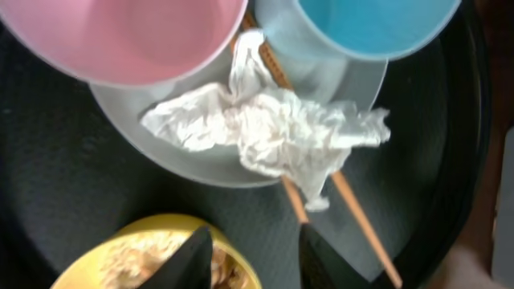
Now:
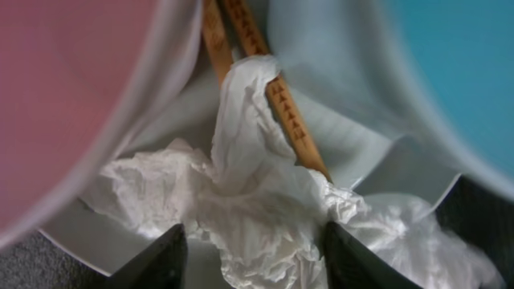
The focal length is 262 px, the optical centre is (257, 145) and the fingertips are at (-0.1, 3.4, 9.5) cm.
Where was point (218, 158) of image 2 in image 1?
[233, 88]
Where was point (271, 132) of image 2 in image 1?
[263, 74]
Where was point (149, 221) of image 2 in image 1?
[192, 136]
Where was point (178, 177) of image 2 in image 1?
[211, 105]
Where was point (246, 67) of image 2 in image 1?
[246, 36]
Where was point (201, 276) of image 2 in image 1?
[226, 174]
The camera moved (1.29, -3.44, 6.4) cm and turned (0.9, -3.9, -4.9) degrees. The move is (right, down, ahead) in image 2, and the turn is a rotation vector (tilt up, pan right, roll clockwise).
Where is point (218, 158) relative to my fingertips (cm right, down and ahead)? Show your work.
In image 1: (233, 88)
Lens distortion: small
With the camera's turn undone = (233, 88) rotated by (-0.9, 3.9, 4.9) degrees = (256, 91)
Disparity in y = 91 - 158 = -67 px
Pixels from centre = 91 - 145 = -54 px
Depth = (focal length × move down - pixels from centre × move ahead) / disparity = (262 × (-3.44) - (-54) × 6.4) / (-67) = (-901.28 - (-345.6)) / (-67) = -555.68 / (-67) = 8.3 cm
Right of the camera = (x - centre x) × depth / focal length = (218 - 257) × 8.3 / 262 = -1.2 cm
Down from the camera = (y - centre y) × depth / focal length = (158 - 145) × 8.3 / 262 = 0.4 cm
From the fingertips = (right, down, depth) - fingertips = (-1.2, 0.4, 8.3) - (-0.1, 3.4, 9.5) = (-1.1, -3.0, -1.2) cm
Between the fingers? no
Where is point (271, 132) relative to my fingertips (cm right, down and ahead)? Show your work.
In image 1: (263, 74)
Lens distortion: small
With the camera's turn undone = (263, 74) rotated by (-0.9, 3.9, 4.9) degrees = (287, 80)
Disparity in y = 80 - 132 = -52 px
Pixels from centre = 80 - 145 = -65 px
Depth = (focal length × move down - pixels from centre × move ahead) / disparity = (262 × (-3.44) - (-65) × 6.4) / (-52) = (-901.28 - (-416)) / (-52) = -485.28 / (-52) = 9.3 cm
Right of the camera = (x - centre x) × depth / focal length = (271 - 257) × 9.3 / 262 = 0.5 cm
Down from the camera = (y - centre y) × depth / focal length = (132 - 145) × 9.3 / 262 = -0.5 cm
From the fingertips = (right, down, depth) - fingertips = (0.5, -0.5, 9.3) - (-0.1, 3.4, 9.5) = (0.6, -3.9, -0.2) cm
Between the fingers? no
